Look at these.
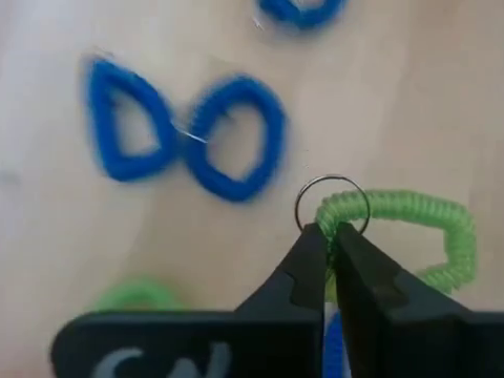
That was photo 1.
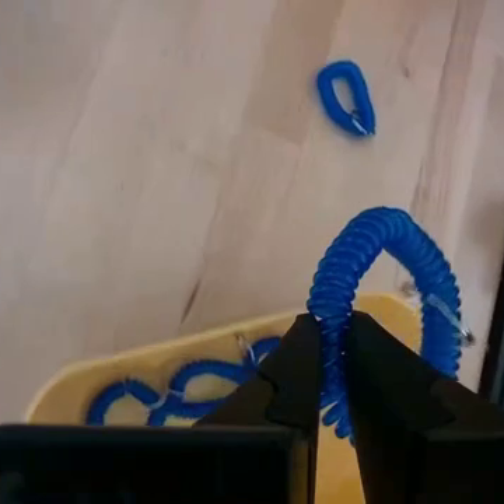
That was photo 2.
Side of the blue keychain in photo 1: left.
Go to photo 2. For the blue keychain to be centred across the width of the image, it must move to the left.
